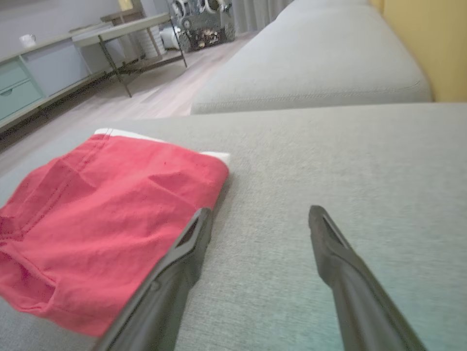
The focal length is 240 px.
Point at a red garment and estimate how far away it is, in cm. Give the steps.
Pixel: (91, 214)
Edges: (11, 306), (156, 141)
Span in the image = sqrt((156 - 11)^2 + (306 - 141)^2) = 220 px
Real span: about 15.5 cm
Depth = focal length * real span / span in the image = 240 * 15.5 / 220 = 16.9 cm
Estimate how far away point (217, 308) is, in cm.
15.8
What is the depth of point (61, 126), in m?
1.73
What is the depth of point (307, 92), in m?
0.51
